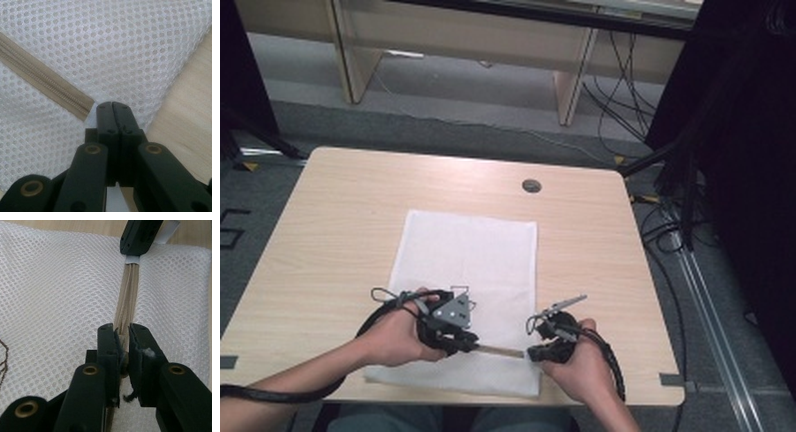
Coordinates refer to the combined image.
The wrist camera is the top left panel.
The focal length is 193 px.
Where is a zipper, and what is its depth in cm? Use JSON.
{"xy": [18, 56], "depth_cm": 12.7}
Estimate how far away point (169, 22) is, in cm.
11.2
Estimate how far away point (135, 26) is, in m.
0.116
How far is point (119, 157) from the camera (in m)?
0.073
